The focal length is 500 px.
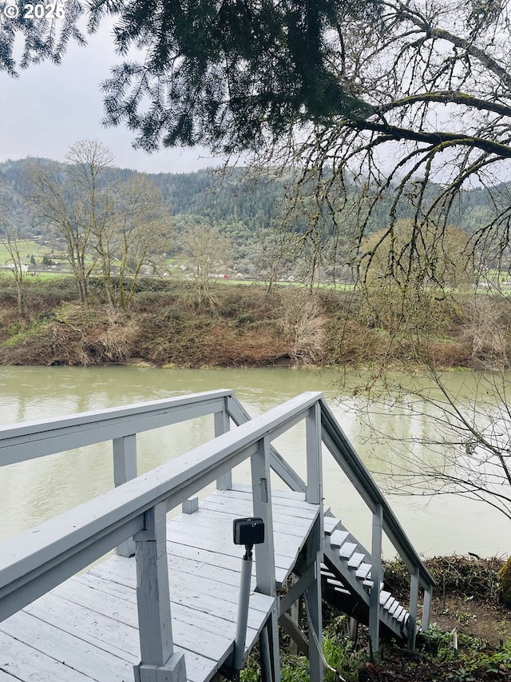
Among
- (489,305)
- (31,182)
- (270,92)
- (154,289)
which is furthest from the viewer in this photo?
(154,289)

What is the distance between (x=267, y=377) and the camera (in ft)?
58.1

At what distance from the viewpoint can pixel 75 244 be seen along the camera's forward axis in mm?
21047

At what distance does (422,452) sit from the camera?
8883 mm

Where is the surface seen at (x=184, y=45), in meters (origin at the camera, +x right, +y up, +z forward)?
(-0.35, 1.48, 2.49)

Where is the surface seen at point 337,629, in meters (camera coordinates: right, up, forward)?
(0.74, -2.59, 4.47)

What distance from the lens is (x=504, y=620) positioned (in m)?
4.73

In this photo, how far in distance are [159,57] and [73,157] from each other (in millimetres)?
19097

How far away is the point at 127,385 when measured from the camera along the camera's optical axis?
1548cm

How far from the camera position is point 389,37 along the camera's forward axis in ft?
15.1

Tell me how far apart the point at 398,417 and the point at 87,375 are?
11.2 metres

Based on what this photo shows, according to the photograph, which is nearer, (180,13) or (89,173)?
(180,13)

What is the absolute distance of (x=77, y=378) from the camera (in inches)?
655

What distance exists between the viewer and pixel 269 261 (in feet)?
18.9

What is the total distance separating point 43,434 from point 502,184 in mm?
5229

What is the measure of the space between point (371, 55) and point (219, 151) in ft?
7.03

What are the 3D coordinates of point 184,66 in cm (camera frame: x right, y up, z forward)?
(-39, 151, 275)

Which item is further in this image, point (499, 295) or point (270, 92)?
point (499, 295)

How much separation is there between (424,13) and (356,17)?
2.13 meters

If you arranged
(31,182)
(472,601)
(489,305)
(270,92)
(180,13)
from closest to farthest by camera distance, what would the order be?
(180,13) < (270,92) < (472,601) < (489,305) < (31,182)

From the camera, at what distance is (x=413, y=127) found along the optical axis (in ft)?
15.3

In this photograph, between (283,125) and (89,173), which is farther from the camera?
(89,173)

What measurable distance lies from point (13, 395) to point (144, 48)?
12.9m
